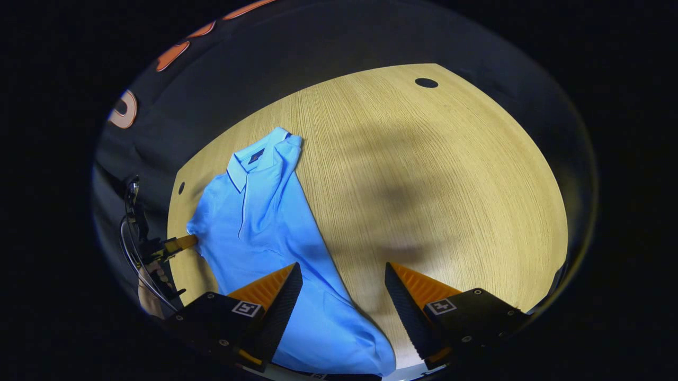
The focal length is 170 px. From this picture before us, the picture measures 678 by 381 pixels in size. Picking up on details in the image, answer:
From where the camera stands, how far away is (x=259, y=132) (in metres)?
0.355

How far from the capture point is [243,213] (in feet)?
0.834

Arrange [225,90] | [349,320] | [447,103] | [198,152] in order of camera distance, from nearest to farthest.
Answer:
[349,320] < [447,103] < [225,90] < [198,152]

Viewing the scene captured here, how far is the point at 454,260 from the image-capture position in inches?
5.97

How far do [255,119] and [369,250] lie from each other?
1.527 ft

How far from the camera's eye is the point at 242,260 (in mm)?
234

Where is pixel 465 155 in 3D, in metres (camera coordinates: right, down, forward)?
(0.180, -0.064, 0.189)

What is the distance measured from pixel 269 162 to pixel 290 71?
0.277 meters

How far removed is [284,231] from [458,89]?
47.2cm

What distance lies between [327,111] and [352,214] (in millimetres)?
242

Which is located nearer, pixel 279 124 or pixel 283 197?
pixel 283 197

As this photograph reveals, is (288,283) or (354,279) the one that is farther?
(354,279)

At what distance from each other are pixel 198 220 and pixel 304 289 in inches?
13.52

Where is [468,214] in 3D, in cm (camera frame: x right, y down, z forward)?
(15.8, 2.7, 16.5)

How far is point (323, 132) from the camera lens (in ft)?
0.933

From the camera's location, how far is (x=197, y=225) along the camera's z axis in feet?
1.011

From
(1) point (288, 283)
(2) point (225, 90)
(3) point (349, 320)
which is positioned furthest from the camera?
(2) point (225, 90)

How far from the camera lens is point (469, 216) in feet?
0.536

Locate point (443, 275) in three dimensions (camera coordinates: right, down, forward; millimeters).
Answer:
(120, 107, 150)

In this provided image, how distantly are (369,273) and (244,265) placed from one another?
0.667ft

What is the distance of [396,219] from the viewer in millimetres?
193

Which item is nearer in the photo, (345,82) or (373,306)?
(373,306)

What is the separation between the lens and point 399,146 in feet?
0.749
